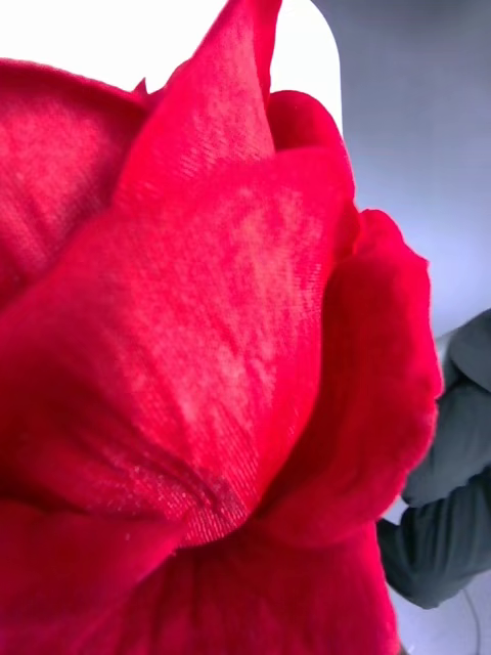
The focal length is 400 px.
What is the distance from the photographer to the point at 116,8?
25.4 cm

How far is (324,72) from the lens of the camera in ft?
1.167

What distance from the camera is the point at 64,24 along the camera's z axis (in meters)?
0.238

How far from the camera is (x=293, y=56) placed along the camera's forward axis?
33.4cm

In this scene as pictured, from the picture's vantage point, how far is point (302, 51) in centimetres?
33.9

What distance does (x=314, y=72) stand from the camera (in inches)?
13.73

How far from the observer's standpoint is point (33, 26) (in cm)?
22.9

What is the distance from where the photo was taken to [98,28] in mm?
249

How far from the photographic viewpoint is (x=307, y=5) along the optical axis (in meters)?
0.343
